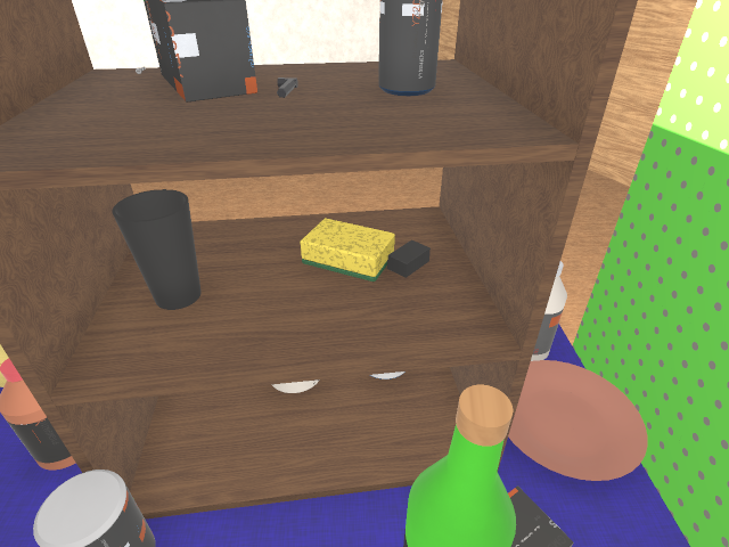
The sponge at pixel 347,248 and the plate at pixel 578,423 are 38 centimetres apart.
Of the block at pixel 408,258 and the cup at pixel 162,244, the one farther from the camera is the block.
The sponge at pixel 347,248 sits 51 centimetres from the camera.
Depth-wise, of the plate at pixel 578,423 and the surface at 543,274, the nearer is the surface at 543,274.
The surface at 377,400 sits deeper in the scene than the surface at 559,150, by 31 centimetres.
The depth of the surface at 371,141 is 31 centimetres.
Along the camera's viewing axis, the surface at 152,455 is 55 centimetres out.
